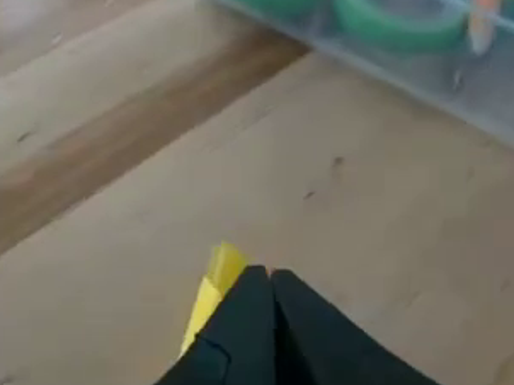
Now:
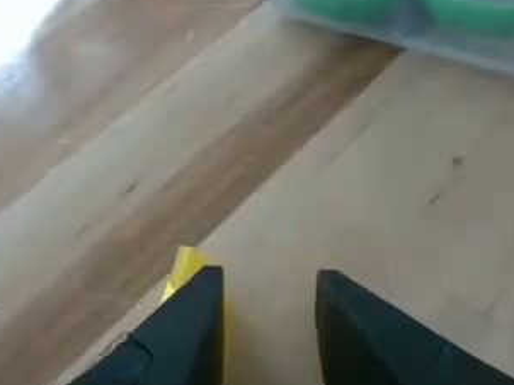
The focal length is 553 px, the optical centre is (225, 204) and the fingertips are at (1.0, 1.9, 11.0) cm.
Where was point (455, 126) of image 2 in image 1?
[345, 129]
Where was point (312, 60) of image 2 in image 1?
[225, 43]
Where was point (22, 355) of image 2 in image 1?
out of view
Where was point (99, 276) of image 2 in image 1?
out of view
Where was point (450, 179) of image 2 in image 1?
[330, 177]
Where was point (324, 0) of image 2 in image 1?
out of view
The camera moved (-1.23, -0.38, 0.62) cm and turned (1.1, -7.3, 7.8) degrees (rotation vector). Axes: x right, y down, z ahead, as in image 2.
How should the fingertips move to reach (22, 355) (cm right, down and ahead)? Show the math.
Match in image 1: out of view, so can't triangulate
Estimated depth ≈ 11.4 cm
Right of the camera = (x - centre x) * depth / focal length = (22 - 225) * 11.4 / 553 = -4.2 cm
Down from the camera = (y - centre y) * depth / focal length = (355 - 204) * 11.4 / 553 = 3.1 cm
Offset = (right, down, depth) - fingertips = (-4.2, 3.1, 11.4) - (1.0, 1.9, 11.0) = (-5.2, 1.2, 0.4) cm
If I closed now, would that point be between the fingertips? no
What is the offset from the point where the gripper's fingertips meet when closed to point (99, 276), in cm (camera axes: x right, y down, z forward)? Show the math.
Match in image 1: out of view, so can't triangulate
Estimated depth ≈ 11.9 cm
Right of the camera = (x - centre x) * depth / focal length = (99 - 225) * 11.9 / 553 = -2.7 cm
Down from the camera = (y - centre y) * depth / focal length = (276 - 204) * 11.9 / 553 = 1.5 cm
Offset = (right, down, depth) - fingertips = (-2.7, 1.5, 11.9) - (1.0, 1.9, 11.0) = (-3.7, -0.4, 0.9) cm
If I closed now, would that point be between the fingertips? maybe
